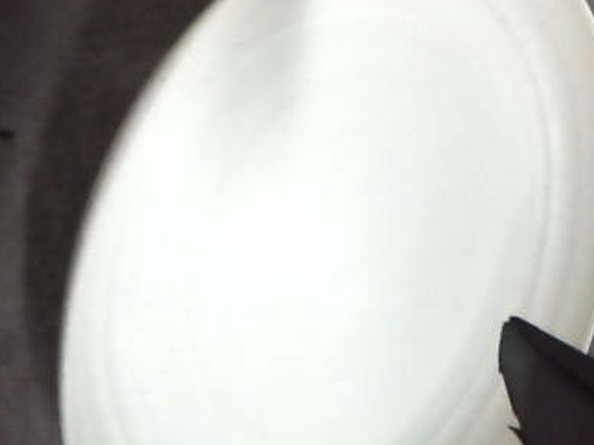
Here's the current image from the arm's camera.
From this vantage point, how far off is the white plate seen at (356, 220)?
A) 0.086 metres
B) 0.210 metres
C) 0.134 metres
B
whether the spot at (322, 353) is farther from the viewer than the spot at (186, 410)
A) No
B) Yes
B
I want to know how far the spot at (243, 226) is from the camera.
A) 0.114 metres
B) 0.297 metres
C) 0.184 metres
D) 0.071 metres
C
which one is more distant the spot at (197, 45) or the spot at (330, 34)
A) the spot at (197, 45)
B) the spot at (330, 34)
B
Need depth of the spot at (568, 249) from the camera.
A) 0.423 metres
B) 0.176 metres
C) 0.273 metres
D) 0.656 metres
C
